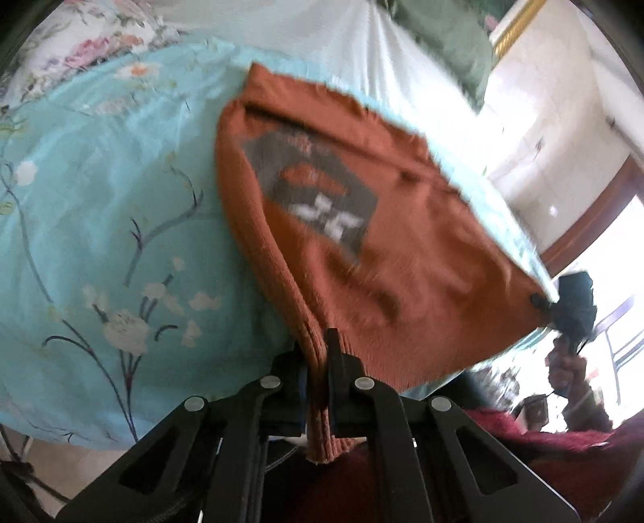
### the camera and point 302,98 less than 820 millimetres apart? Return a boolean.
true

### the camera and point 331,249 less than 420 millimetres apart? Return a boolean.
true

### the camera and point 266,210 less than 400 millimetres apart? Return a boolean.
true

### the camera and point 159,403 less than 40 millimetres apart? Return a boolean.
false

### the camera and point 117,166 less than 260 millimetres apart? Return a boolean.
true

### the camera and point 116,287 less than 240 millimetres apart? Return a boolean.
true

